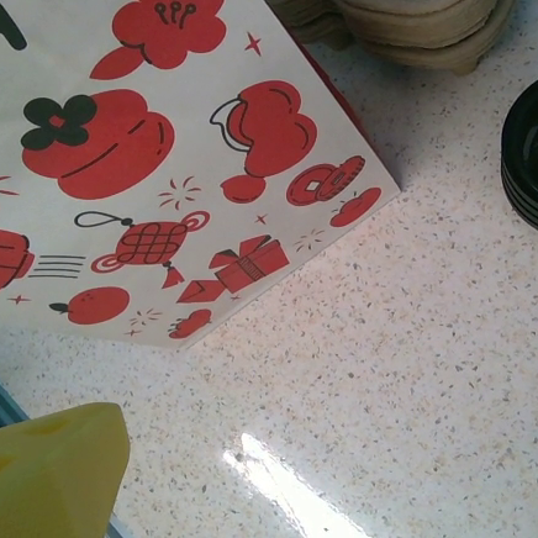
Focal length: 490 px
Along the tool axis, the bag at [100, 131] sits beyond the tool tip by 5.0 inches.
To line up with the bag at [100, 131], the gripper must shift left.
Measured in the wrist cam image, the bag at [100, 131]'s vertical distance from the end effector's aim line is 1.1 inches up.
